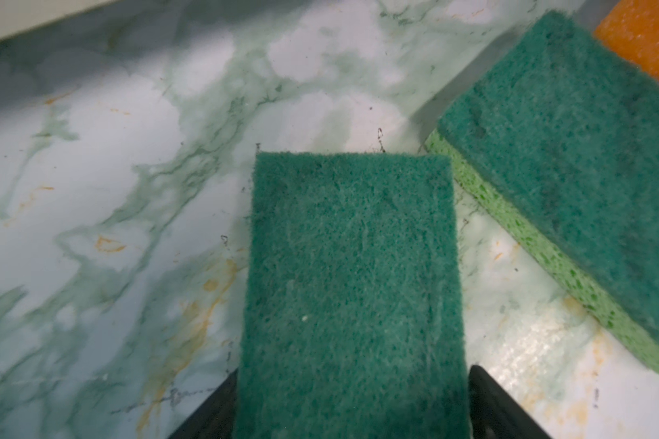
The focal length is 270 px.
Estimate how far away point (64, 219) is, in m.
0.112
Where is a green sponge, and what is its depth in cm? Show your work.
Pixel: (355, 407)
Edges: (244, 317), (461, 319)
Size in the image = √((461 - 244)² + (319 - 317)²) = 217 px
Real size ≈ 6.7 cm
Depth = focal length · real size / size in the image = 270 · 6.7 / 217 = 8.3 cm
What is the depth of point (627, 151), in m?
0.093
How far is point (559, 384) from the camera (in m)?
0.098
